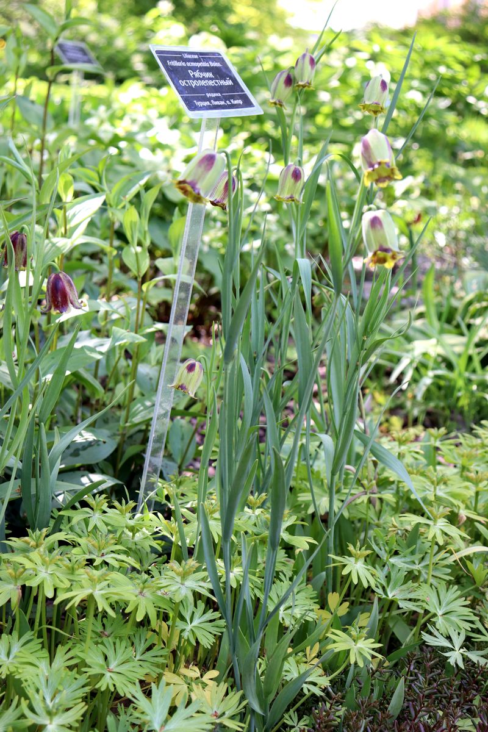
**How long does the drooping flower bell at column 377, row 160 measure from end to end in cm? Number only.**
3.9

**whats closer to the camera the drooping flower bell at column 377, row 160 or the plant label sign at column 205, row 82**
drooping flower bell

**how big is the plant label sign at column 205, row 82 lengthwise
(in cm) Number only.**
10.1

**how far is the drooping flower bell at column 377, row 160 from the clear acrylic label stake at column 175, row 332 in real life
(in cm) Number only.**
26.1

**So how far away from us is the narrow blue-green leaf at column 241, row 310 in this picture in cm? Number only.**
69.8

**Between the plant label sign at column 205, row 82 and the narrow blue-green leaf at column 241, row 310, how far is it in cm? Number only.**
23.4

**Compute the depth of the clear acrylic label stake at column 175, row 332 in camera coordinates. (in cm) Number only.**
88.9

